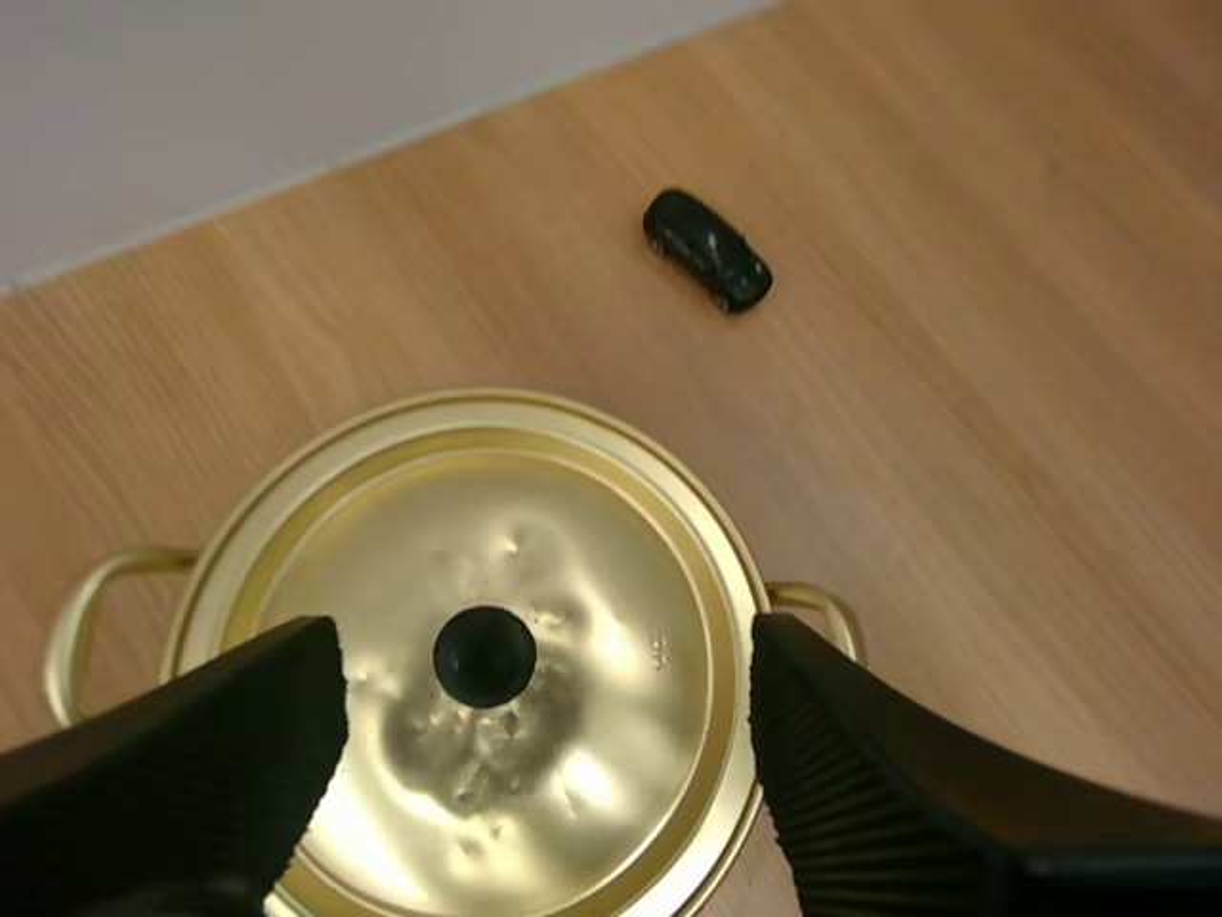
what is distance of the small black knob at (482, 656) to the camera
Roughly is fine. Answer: About 19 centimeters
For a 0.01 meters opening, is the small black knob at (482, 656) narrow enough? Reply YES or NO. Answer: NO
